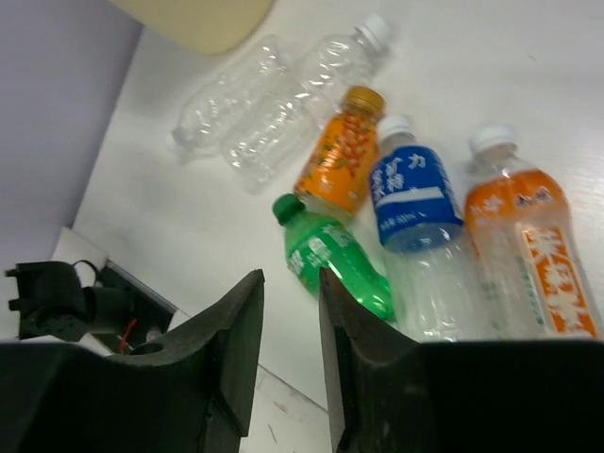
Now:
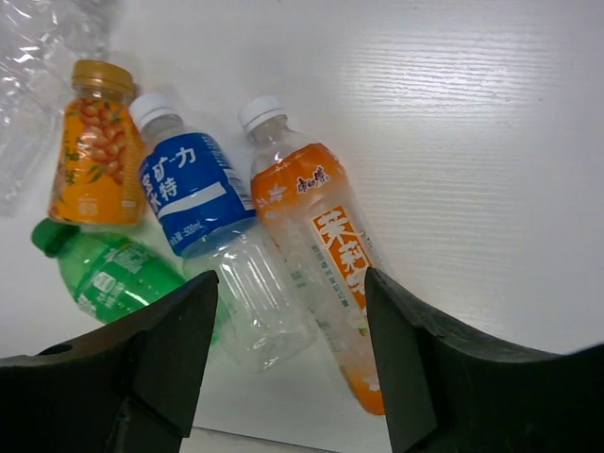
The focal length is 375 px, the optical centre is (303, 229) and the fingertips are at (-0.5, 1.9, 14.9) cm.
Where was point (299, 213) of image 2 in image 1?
[511, 225]
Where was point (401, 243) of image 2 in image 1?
out of view
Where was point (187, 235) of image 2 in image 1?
[399, 222]
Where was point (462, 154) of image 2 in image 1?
out of view
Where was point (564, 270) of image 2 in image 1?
out of view
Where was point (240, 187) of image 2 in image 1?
[453, 198]
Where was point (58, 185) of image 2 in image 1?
[308, 169]
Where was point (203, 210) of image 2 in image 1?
[418, 206]
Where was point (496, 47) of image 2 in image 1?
out of view
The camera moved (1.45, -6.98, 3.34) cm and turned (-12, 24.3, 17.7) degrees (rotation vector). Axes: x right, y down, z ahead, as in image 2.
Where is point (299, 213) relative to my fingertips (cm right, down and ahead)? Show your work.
Same point in image 1: (511, 225)
Lens distortion: small
Without the rotation = (511, 225) rotated by (12, -24.3, -17.7) degrees = (318, 116)
Parallax in y = 116 − 213 = -97 px
Pixels from centre = 116 − 229 = -113 px
Depth = (focal length × move down − pixels from centre × move ahead) / parallax = (375 × (-6.98) − (-113) × 3.34) / (-97) = (-2617.5 − (-377.42)) / (-97) = -2240.08 / (-97) = 23.1 cm
Right of the camera = (x − centre x) × depth / focal length = (299 − 303) × 23.1 / 375 = -0.2 cm
Down from the camera = (y − centre y) × depth / focal length = (213 − 229) × 23.1 / 375 = -1.0 cm
Offset = (right, down, depth) − fingertips = (-0.2, -1.0, 23.1) − (-0.5, 1.9, 14.9) = (0.3, -2.9, 8.2) cm
Between the fingers? no
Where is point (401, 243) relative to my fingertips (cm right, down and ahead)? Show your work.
Same point in image 1: out of view, so can't triangulate
Estimated depth ≈ 27.6 cm
Right of the camera = (x − centre x) × depth / focal length = (401 − 303) × 27.6 / 375 = 7.2 cm
Down from the camera = (y − centre y) × depth / focal length = (243 − 229) × 27.6 / 375 = 1.0 cm
Offset = (right, down, depth) − fingertips = (7.2, 1.0, 27.6) − (-0.5, 1.9, 14.9) = (7.7, -0.9, 12.7) cm
Between the fingers? no
